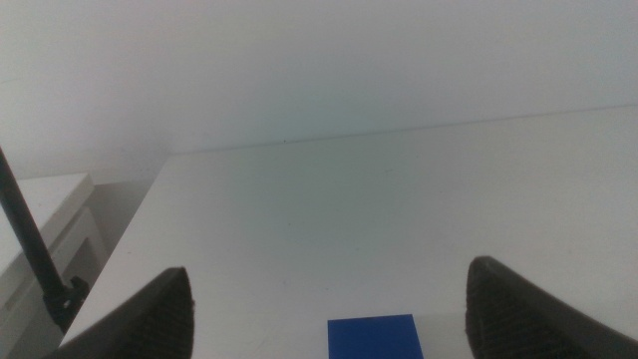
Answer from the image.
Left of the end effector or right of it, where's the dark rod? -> Looks like left.
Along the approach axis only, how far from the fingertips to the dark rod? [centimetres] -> The dark rod: 29.5cm.
